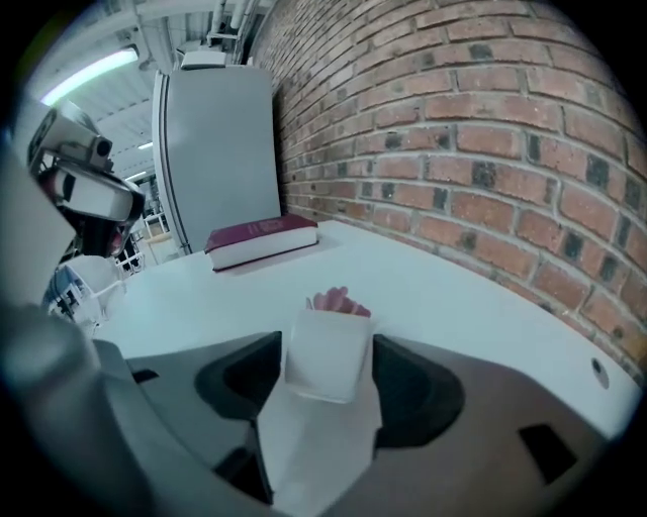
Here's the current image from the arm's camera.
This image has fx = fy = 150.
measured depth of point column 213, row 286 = 21.0 cm
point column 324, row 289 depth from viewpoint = 20.4 cm
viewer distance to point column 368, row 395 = 9.2 cm
